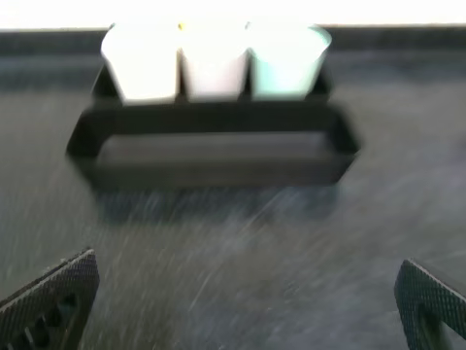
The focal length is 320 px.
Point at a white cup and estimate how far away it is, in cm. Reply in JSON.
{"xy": [141, 45], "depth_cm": 33.8}
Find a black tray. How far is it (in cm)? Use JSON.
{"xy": [242, 142], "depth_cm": 35.1}
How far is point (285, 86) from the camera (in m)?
0.34
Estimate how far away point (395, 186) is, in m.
0.31
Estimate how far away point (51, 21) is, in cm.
48.7
